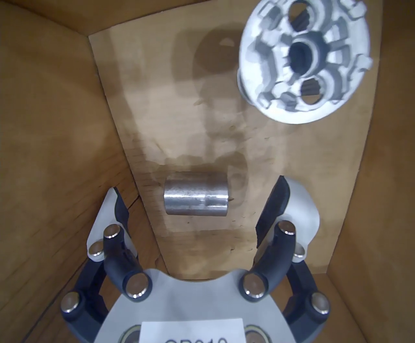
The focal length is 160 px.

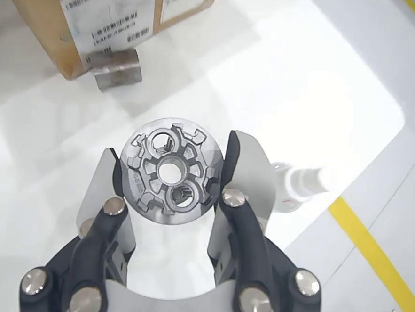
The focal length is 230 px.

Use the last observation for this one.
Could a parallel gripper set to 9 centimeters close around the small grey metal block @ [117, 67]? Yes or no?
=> Yes.
